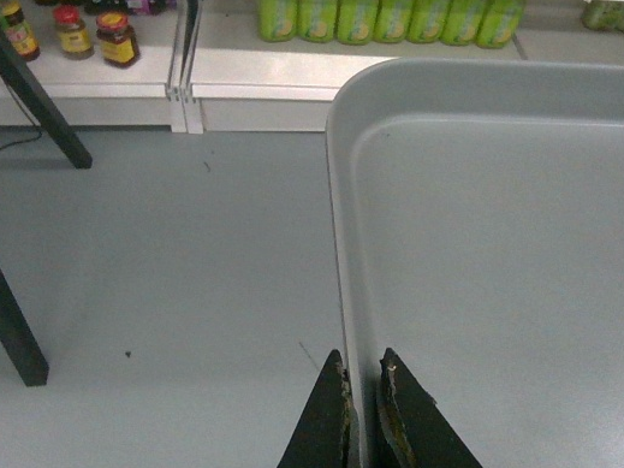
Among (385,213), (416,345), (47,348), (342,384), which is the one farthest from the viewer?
(47,348)

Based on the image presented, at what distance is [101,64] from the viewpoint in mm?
1192

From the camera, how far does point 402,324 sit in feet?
0.36

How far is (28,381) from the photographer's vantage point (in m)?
0.88

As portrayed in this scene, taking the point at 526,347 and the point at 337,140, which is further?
the point at 337,140

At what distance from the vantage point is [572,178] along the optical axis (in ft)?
0.48

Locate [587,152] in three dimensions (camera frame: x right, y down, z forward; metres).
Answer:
(0.087, -0.026, 0.154)

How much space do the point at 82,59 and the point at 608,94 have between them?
1282 millimetres

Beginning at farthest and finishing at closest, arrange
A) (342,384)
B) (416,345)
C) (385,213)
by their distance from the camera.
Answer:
(385,213) > (416,345) > (342,384)

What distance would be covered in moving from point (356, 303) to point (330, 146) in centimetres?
5.0

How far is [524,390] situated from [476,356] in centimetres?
1.2

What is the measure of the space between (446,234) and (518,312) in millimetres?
27

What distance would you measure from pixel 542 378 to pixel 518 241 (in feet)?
0.13

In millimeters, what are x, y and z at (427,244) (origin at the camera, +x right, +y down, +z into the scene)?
(30, 3, 126)

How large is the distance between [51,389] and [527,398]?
3.210 ft

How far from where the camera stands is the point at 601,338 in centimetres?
11.2

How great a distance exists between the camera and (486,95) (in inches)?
6.05

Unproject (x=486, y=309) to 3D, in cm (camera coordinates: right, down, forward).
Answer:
(4.2, 1.9, 11.7)

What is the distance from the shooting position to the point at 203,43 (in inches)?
50.23

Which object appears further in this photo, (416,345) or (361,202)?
(361,202)

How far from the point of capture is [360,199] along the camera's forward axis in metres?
0.13

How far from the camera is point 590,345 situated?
11.1cm
